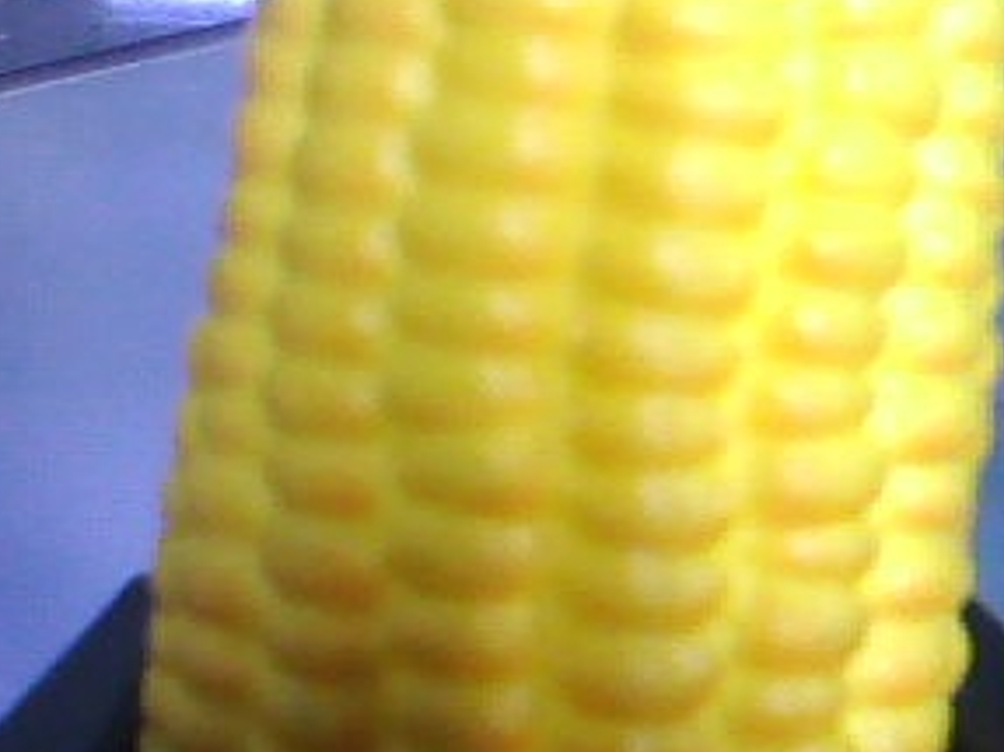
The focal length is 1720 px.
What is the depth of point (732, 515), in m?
0.085
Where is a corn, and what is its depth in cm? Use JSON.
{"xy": [564, 568], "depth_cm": 8.5}
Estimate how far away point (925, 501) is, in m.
0.092
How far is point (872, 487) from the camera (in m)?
0.089
